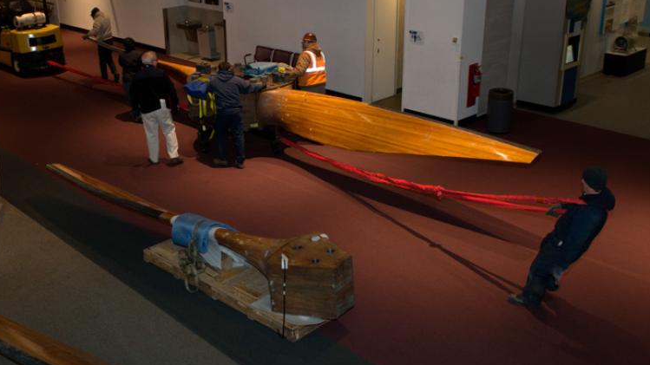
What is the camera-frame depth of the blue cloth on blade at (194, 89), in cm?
1068.0
